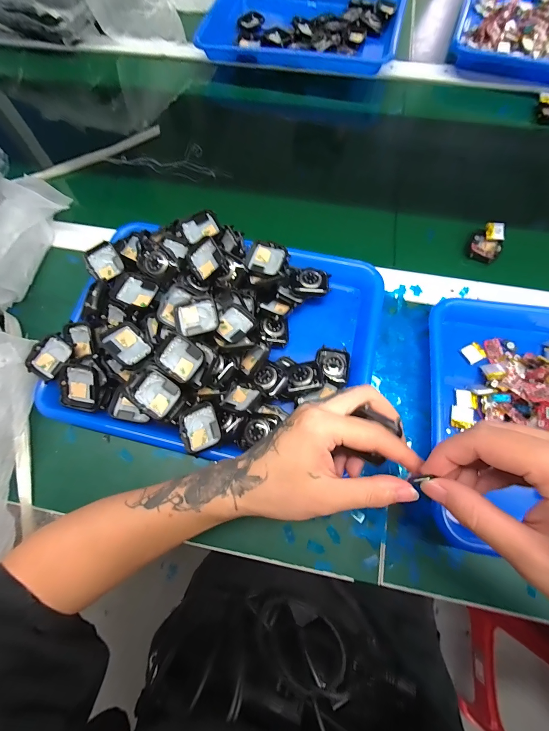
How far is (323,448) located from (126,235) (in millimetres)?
343

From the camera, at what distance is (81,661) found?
240mm

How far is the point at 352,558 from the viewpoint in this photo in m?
0.279

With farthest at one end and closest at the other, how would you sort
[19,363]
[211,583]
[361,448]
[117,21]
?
1. [117,21]
2. [211,583]
3. [19,363]
4. [361,448]

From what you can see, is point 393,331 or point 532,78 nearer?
point 393,331

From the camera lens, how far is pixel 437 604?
84.0cm

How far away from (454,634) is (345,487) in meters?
0.987

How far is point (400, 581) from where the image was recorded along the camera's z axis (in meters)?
0.270

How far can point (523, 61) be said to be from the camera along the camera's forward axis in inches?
18.24

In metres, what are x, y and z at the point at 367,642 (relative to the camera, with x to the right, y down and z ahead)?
(0.109, 0.325, 0.350)

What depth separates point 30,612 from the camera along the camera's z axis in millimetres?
219

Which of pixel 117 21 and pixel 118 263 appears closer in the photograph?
pixel 118 263

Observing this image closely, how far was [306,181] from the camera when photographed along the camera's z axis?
1014 millimetres

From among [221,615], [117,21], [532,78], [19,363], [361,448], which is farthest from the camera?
[117,21]

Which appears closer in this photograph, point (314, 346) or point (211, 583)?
point (314, 346)

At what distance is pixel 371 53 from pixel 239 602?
2.717 feet

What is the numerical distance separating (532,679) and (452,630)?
0.549ft

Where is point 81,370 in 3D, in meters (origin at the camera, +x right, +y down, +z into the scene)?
(-0.197, 0.005, 0.304)

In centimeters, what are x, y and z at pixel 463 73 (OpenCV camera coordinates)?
(31.4, -48.5, 49.5)

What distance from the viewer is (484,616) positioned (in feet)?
2.377

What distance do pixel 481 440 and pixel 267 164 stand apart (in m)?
1.011

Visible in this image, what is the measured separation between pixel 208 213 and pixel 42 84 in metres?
0.635

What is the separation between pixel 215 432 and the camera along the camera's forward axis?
0.285 m
